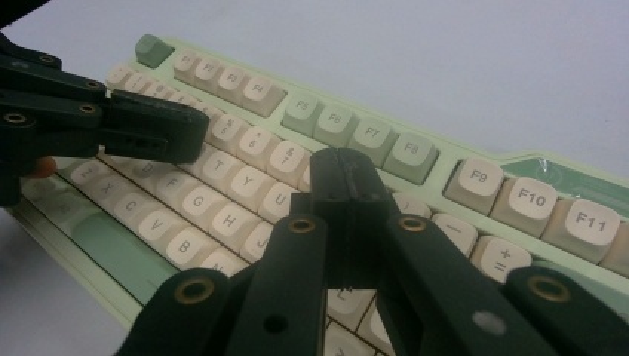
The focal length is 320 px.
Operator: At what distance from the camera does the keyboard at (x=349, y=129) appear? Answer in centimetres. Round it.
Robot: about 15 centimeters
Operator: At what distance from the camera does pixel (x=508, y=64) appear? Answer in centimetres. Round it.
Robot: about 21 centimeters
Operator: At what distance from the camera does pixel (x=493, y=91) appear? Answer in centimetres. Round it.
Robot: about 20 centimeters
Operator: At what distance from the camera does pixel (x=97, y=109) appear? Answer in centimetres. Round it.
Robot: about 12 centimeters
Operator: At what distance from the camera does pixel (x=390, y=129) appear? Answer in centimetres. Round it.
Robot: about 14 centimeters
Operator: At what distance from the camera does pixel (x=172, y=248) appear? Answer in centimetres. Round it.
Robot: about 13 centimeters
